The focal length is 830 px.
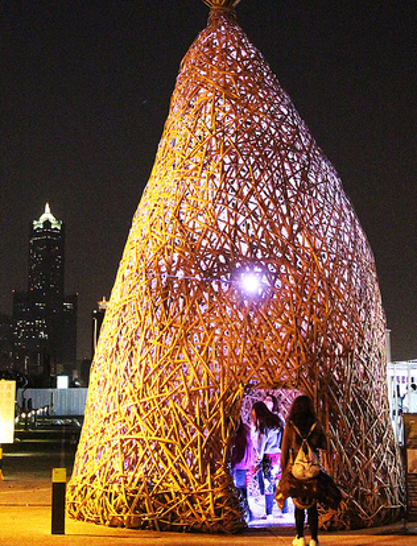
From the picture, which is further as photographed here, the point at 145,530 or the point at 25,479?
the point at 25,479

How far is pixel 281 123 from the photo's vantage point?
10.1 meters

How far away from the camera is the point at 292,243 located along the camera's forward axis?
945 centimetres

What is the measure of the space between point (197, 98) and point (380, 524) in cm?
546

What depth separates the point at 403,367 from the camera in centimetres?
2250

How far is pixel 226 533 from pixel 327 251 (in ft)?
10.8

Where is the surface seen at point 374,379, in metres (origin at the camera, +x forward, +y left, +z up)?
(9.75, -1.92, -1.23)

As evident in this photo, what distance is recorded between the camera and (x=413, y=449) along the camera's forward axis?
941 centimetres

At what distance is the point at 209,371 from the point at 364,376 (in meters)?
1.88

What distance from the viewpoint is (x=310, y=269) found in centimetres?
942

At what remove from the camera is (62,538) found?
8477mm

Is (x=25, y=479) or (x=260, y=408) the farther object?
(x=25, y=479)

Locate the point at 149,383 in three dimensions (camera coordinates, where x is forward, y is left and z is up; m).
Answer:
(9.20, 0.65, -1.21)

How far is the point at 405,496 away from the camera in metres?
9.52

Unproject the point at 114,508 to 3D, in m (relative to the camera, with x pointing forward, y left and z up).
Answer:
(9.34, 1.05, -2.61)

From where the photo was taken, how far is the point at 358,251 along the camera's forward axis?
10.1 m

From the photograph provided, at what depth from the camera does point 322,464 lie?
30.0ft

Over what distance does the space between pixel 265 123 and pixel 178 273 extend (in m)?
2.19

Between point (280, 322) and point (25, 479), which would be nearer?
point (280, 322)

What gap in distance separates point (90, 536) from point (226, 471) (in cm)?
155

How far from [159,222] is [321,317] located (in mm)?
2192
